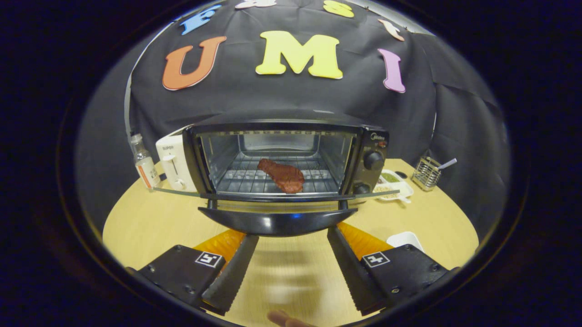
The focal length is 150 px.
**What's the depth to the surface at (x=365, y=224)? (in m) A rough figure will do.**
0.25 meters.

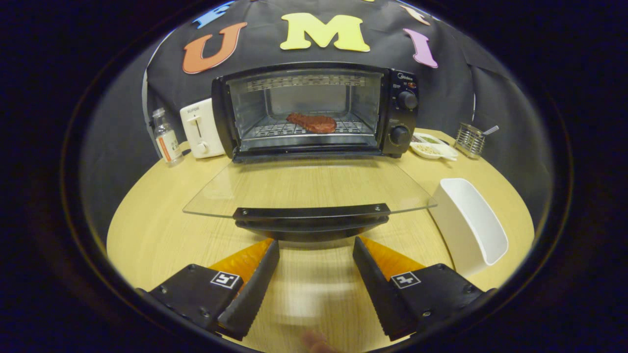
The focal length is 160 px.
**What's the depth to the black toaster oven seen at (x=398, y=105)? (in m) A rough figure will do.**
0.20 meters.

